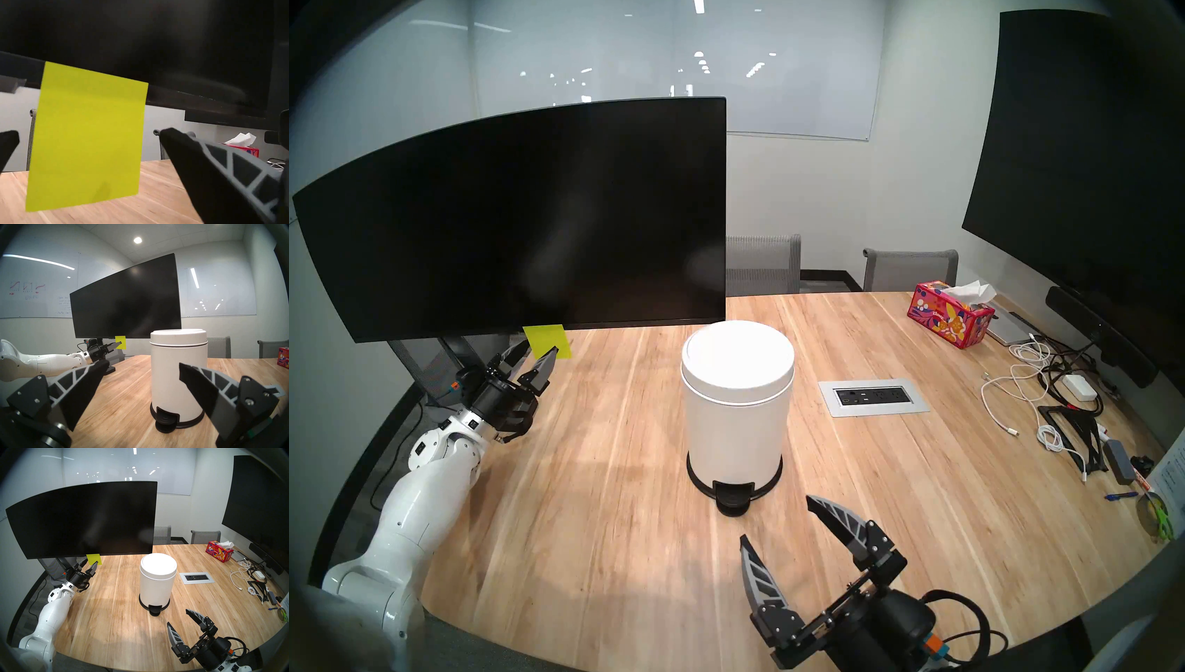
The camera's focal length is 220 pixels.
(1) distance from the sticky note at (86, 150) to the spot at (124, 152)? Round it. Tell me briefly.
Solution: Roughly 1 inch in a straight line.
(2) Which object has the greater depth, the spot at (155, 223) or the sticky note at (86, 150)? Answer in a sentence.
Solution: The spot at (155, 223), it's more distant.
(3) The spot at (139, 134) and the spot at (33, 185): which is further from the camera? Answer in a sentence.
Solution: The spot at (139, 134) sits farther back.
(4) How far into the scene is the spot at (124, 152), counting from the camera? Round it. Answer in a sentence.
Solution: That's 6 inches.
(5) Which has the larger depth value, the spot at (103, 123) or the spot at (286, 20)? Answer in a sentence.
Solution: My answer is the spot at (286, 20).
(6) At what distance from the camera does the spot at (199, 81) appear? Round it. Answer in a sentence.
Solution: I'd estimate 8 inches.
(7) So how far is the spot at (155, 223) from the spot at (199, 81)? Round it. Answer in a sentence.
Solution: They're about 14 inches apart.
